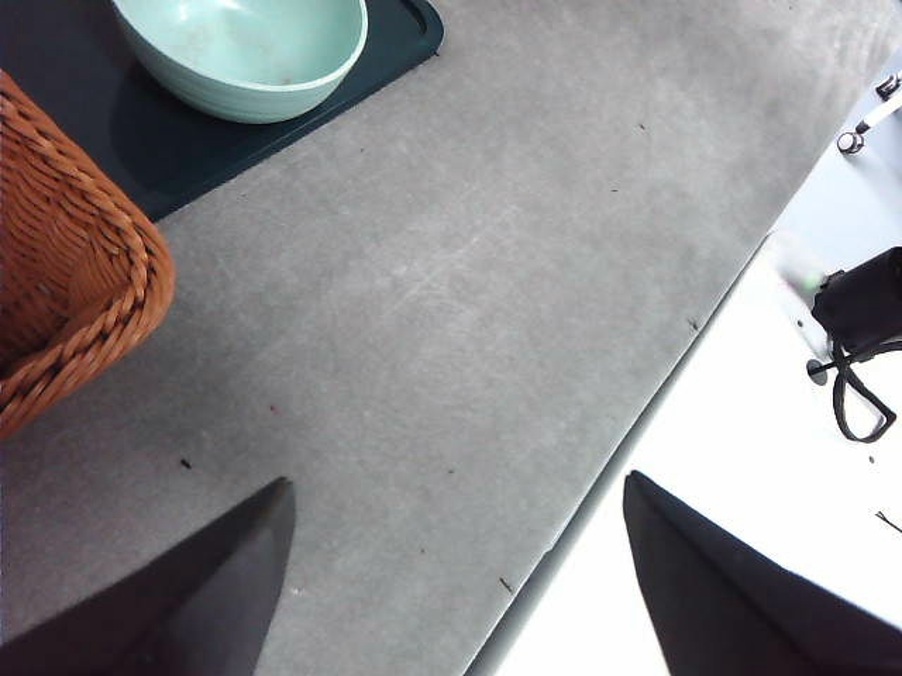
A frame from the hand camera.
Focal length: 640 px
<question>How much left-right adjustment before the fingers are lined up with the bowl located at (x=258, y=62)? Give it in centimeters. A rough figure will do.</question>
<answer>11 centimeters to the left, more or less.</answer>
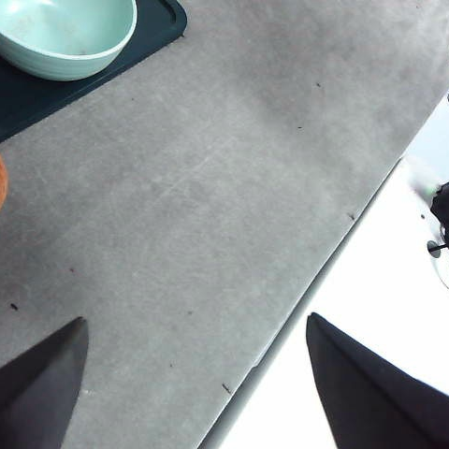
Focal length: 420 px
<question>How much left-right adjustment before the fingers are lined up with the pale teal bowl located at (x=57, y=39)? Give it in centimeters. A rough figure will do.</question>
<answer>12 centimeters to the left, more or less.</answer>
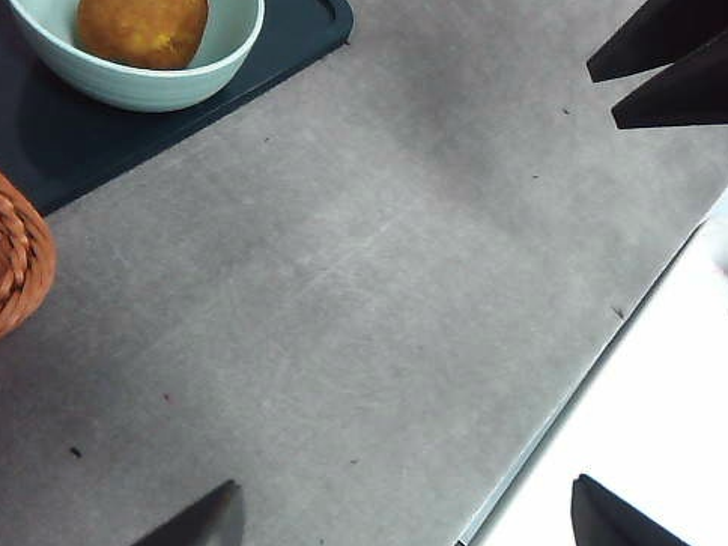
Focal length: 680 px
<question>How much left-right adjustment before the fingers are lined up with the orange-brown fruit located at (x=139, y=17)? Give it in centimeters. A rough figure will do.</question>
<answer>13 centimeters to the left, more or less.</answer>
